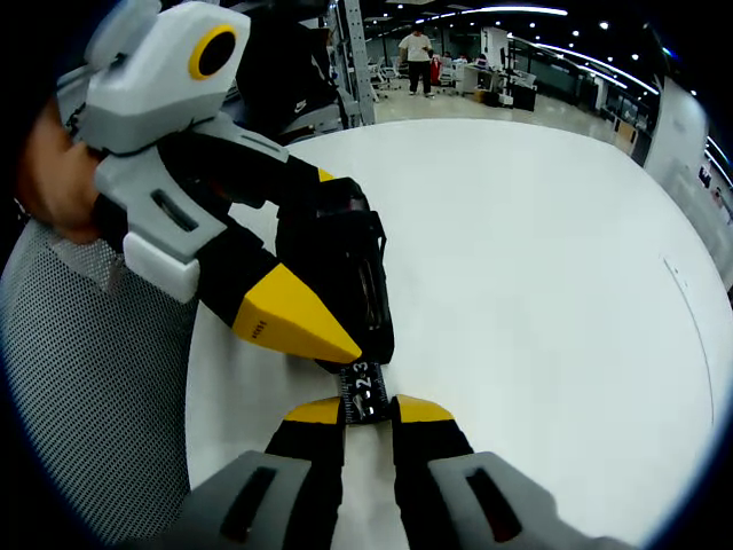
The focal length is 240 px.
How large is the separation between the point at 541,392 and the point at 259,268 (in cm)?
16.3

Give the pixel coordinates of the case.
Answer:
(344, 268)

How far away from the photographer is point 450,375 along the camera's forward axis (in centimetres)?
12.9

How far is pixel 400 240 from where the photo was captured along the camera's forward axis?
19.7 cm

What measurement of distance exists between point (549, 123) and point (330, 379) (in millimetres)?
4976

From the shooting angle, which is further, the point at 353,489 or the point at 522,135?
the point at 522,135

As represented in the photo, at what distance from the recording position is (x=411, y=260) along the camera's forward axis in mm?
183

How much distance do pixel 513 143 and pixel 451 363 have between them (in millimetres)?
397

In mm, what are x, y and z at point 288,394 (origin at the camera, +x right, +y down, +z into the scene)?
(-51, 68, 132)

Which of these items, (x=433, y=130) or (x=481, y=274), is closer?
(x=481, y=274)

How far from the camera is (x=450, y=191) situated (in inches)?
9.15

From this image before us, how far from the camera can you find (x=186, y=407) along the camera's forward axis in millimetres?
126

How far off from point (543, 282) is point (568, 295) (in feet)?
0.086

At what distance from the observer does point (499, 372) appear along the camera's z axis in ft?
0.408

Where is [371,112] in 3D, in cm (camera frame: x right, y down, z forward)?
(0.4, -63.8, 74.4)

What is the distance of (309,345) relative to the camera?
0.275 ft

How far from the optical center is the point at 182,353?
0.538ft

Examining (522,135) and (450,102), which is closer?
(522,135)
